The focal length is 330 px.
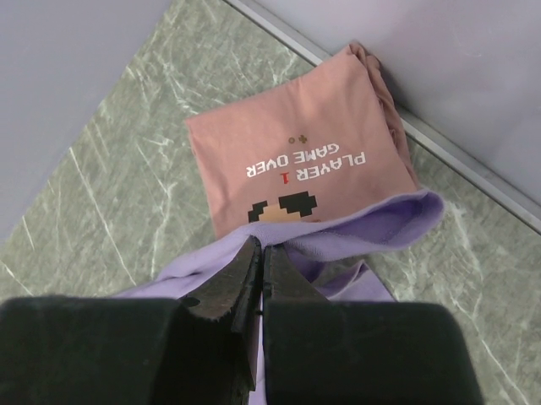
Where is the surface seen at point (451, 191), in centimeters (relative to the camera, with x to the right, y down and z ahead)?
(18.9, -1.1, 35.7)

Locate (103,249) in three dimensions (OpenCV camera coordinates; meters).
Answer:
(-0.262, 0.073, 0.500)

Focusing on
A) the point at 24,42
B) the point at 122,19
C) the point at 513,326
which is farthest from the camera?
the point at 122,19

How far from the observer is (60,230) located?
530 millimetres

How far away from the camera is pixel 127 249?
486 mm

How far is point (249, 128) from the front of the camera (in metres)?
0.40

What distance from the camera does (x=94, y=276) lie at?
1.645 feet

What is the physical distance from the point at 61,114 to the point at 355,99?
0.43m

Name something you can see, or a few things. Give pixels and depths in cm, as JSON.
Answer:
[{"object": "folded salmon-pink t-shirt", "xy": [296, 161], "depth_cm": 38.1}]

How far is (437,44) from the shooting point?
0.25 meters

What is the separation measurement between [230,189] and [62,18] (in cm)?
29.9

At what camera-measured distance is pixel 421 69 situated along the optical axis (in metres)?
0.30

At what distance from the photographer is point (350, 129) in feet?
1.20

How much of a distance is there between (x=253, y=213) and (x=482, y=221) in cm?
24.7

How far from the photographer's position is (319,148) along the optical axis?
1.243 ft

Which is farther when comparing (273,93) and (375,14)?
(273,93)

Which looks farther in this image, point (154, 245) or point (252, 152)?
point (154, 245)

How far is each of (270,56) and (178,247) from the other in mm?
285
